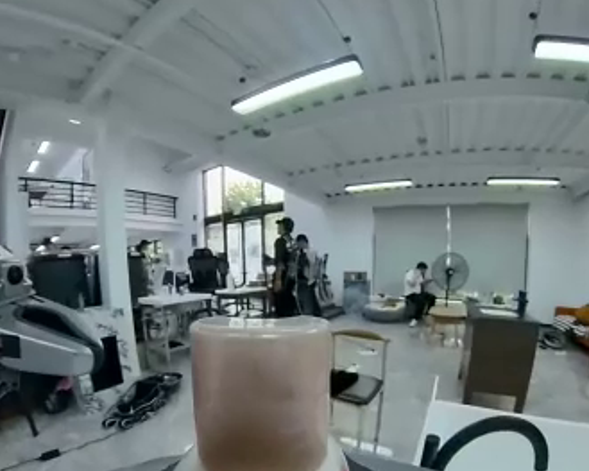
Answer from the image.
Estimate depth: the spot at (58, 287). Use feet. Leave out the unit.
6.3
Estimate depth: the spot at (391, 398). Use feet. Leave out the unit.
6.2
Estimate depth: the spot at (407, 368). Use feet. Leave out the unit.
8.5
Estimate depth: the spot at (178, 368). Use feet. Leave out the unit.
8.3
Estimate depth: the spot at (233, 142). Use feet. Leave out the unit.
11.9
Estimate depth: the spot at (136, 421). Use feet. Leave out the unit.
4.7
Please estimate how far the spot at (58, 287) lies from the spot at (391, 398). Use feet. Leave out the unit.
10.3
